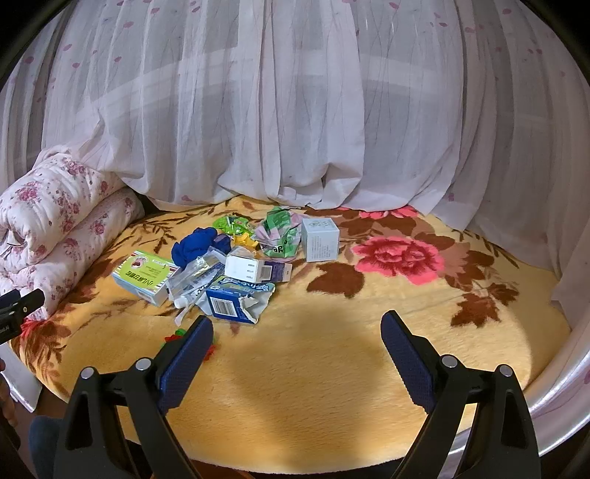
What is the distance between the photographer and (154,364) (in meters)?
0.066

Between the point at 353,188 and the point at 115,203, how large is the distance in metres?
0.715

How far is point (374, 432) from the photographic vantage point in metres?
0.151

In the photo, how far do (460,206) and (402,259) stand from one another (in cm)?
33.1

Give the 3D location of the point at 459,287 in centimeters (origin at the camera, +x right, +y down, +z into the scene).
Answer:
(30.4, 6.0, 34.1)

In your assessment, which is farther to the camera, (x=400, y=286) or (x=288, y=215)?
(x=288, y=215)

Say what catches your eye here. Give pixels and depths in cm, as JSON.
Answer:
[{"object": "upright white box", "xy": [320, 240], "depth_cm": 40.1}, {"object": "torn blue carton", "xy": [236, 299], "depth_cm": 28.1}]

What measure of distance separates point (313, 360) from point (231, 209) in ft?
1.776

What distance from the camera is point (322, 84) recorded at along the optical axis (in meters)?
0.475

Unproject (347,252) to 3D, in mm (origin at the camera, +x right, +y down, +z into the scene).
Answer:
(102, -6, 451)

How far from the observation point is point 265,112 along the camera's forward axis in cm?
49.6

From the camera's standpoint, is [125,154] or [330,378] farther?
[125,154]

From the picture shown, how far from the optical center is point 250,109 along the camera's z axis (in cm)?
48.1

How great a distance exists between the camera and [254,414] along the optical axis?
0.170m

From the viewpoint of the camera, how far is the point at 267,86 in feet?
1.494

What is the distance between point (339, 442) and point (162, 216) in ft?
2.463

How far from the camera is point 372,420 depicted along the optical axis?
16.2 cm

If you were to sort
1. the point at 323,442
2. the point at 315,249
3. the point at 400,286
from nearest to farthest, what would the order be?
the point at 323,442
the point at 400,286
the point at 315,249
